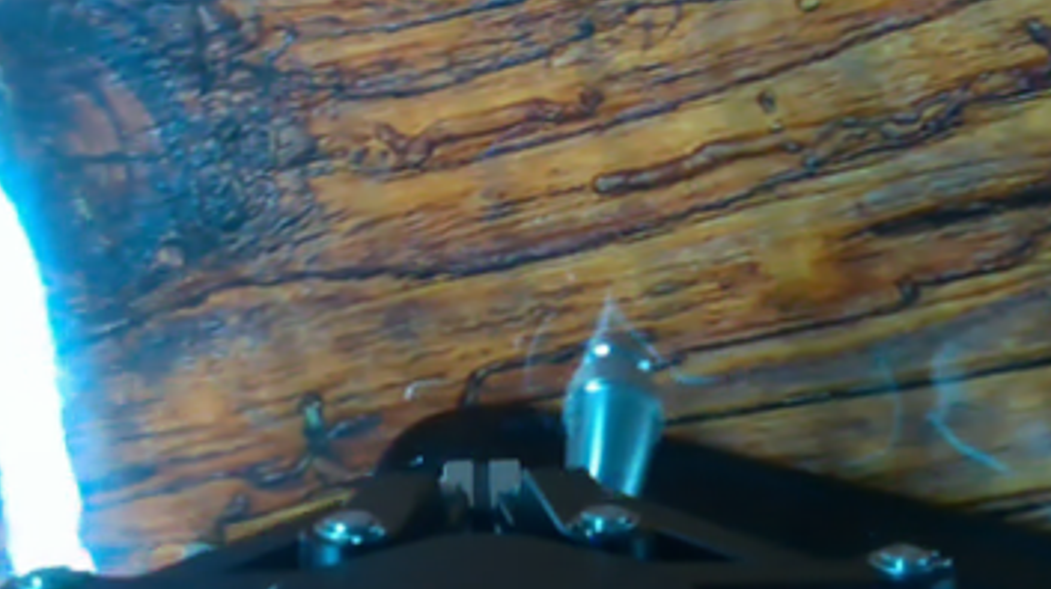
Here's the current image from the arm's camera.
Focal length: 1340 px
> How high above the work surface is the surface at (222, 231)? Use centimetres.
about 0.0 centimeters
